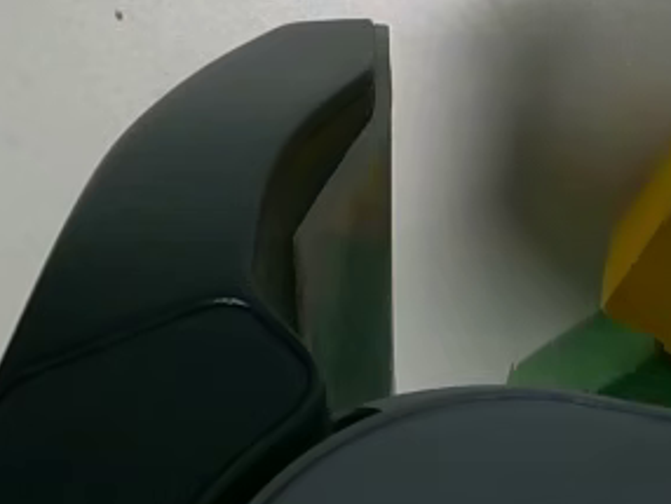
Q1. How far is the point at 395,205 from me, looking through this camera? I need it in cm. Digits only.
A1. 21.6

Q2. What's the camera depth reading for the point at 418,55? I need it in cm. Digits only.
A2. 20.0

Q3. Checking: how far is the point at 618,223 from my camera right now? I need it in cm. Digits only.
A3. 20.1

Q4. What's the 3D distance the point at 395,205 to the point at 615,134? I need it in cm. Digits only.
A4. 5.3

